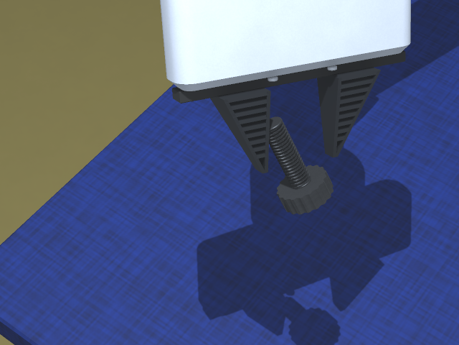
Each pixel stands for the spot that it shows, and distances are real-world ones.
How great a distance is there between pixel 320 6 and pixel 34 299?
1.073 feet

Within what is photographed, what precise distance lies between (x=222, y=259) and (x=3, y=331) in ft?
0.541

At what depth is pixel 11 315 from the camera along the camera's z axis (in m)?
0.660

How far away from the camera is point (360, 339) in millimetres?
647

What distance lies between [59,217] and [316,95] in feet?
0.782

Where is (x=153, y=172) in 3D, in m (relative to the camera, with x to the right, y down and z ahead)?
(-0.060, 0.000, 0.740)

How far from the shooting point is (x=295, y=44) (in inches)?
18.03

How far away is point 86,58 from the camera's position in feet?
6.503

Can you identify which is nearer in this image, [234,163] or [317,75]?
[317,75]

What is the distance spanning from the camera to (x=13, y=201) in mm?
1745

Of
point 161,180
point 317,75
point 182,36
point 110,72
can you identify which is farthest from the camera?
point 110,72

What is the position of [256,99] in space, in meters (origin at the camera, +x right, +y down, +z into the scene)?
(0.013, -0.036, 0.464)

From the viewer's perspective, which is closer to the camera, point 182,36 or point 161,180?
point 182,36

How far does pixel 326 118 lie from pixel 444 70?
13.68 inches

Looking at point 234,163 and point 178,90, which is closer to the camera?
point 178,90

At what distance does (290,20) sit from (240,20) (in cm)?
2.7

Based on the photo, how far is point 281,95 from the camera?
79.2 cm

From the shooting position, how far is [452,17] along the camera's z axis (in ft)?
2.796

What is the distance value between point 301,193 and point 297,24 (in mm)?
90

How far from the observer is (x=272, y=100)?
31.03 inches

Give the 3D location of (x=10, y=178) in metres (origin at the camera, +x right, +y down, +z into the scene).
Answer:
(-0.415, 0.012, 1.780)

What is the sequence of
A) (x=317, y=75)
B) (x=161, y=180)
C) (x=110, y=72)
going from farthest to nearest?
(x=110, y=72) > (x=161, y=180) > (x=317, y=75)

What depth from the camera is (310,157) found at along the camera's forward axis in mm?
749
